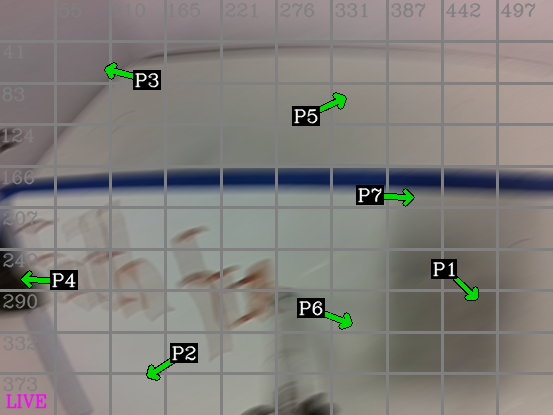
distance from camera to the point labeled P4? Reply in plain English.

By my estimate, the point labeled P4 is 0.192 meters from the camera.

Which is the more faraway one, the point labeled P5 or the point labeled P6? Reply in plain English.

For the point labeled P5 versus the point labeled P6, the deeper object is the point labeled P5.

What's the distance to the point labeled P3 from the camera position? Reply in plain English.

The point labeled P3 appears at a camera distance of 0.725 meters.

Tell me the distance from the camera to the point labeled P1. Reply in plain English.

In camera coordinates, the point labeled P1 has a depth of 0.114 meters.

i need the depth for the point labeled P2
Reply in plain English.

The range from the camera to the point labeled P2 is 0.181 meters.

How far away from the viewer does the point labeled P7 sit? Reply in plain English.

Seen from the camera, the point labeled P7 lies at a depth of 0.111 meters.

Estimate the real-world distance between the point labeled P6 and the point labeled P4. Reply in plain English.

In the real scene, the point labeled P6 and the point labeled P4 are separated by 0.184 meters, point to point.

